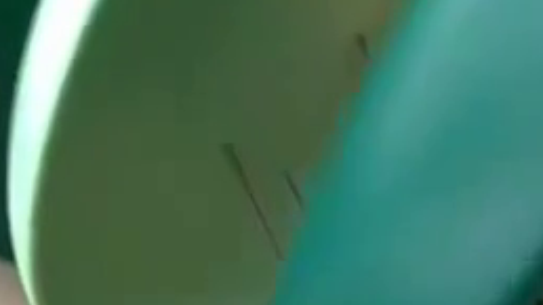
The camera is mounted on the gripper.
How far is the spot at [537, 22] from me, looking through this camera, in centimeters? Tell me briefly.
Around 6.8 cm.

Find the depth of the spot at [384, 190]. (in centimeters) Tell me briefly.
It's roughly 7.9 cm from the lens.

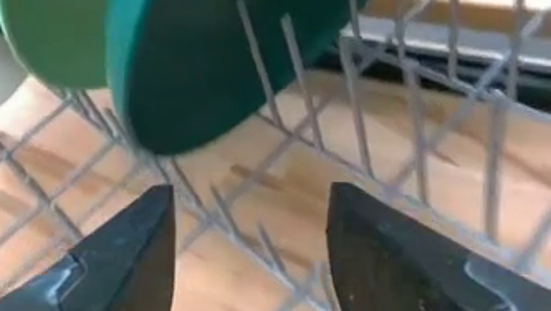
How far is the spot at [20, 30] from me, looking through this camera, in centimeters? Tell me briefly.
Around 22.2 cm.

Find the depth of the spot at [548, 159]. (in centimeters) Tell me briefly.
It's roughly 31.7 cm from the lens.

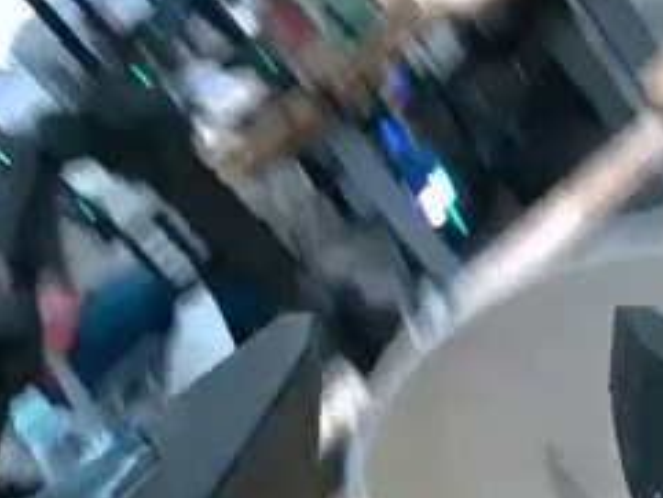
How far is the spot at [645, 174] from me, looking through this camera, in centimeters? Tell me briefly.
Around 93.0 cm.

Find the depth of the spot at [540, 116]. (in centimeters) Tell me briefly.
It's roughly 292.7 cm from the lens.

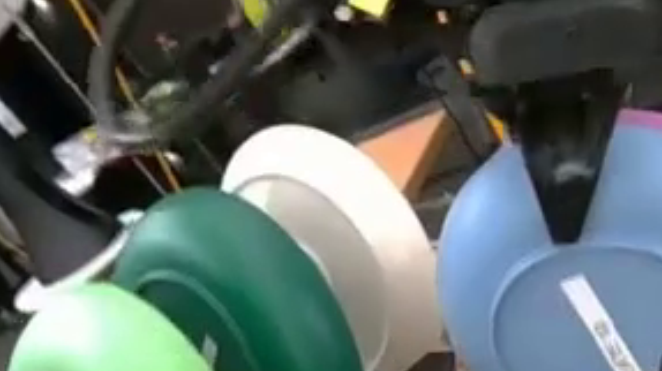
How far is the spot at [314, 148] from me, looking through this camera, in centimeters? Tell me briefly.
Around 52.0 cm.

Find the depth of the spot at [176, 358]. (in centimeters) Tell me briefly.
It's roughly 38.6 cm from the lens.

